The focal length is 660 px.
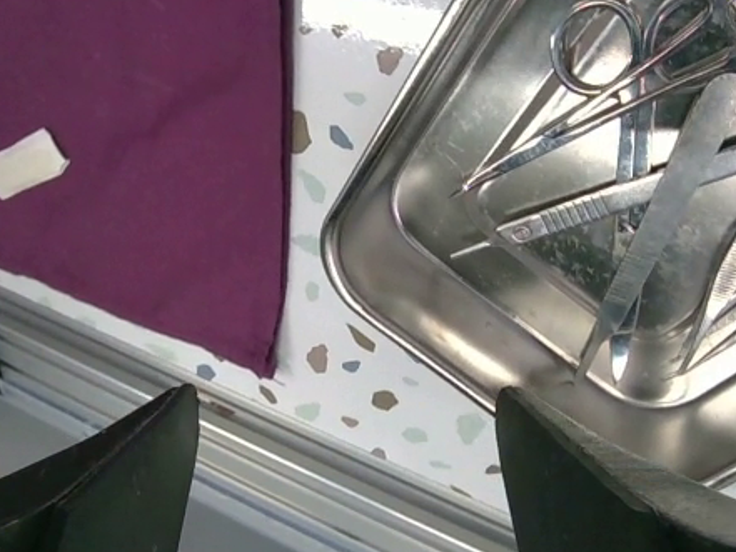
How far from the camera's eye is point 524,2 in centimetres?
20.6

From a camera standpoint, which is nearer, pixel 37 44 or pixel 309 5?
pixel 309 5

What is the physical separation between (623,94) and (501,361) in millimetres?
112

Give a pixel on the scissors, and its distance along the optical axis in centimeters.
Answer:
(564, 125), 21.7 centimeters

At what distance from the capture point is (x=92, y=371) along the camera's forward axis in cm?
43.7

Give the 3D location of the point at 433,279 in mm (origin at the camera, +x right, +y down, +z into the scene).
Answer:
(26, 2, 267)

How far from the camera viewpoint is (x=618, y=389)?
261 millimetres

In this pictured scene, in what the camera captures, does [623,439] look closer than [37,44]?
Yes

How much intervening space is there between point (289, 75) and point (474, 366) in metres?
0.133

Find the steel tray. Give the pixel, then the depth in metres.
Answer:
(423,225), 0.262 metres

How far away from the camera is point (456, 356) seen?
0.831 feet

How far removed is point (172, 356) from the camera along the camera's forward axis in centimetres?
38.7

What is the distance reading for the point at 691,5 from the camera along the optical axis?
187 millimetres

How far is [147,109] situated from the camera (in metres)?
0.291

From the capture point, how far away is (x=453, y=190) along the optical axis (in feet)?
0.818

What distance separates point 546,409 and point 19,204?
0.341 metres

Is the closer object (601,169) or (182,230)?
(601,169)

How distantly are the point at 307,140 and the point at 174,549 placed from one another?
0.180 m

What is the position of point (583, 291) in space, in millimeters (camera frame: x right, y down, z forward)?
(80, 6, 246)
